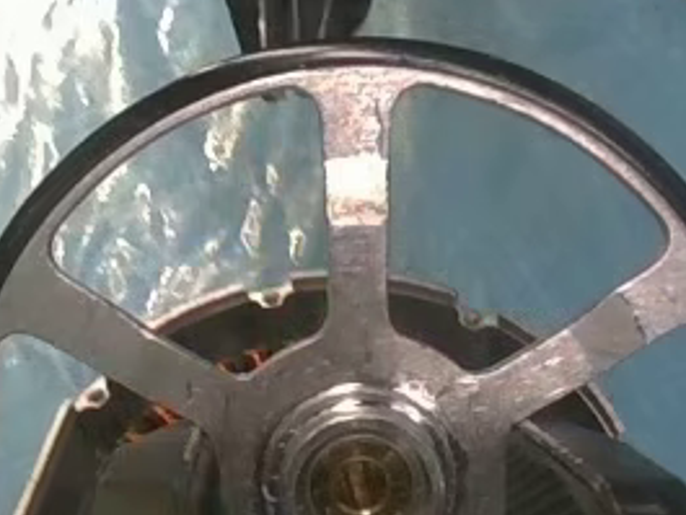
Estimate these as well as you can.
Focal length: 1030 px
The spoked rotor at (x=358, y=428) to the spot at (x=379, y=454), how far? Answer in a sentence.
The segment joining the spoked rotor at (x=358, y=428) and the spot at (x=379, y=454) has a length of 3mm.

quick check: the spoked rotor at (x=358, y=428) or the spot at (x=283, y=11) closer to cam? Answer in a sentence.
Comparing the spoked rotor at (x=358, y=428) with the spot at (x=283, y=11), the nearer to the camera is the spoked rotor at (x=358, y=428).

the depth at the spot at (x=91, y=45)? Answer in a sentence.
The distance from the camera to the spot at (x=91, y=45) comes out to 285mm.

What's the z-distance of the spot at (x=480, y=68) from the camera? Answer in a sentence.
Looking through the camera, the spot at (x=480, y=68) is about 112mm away.

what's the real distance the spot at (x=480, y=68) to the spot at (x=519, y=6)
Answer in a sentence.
The Euclidean distance from the spot at (x=480, y=68) to the spot at (x=519, y=6) measures 186mm.

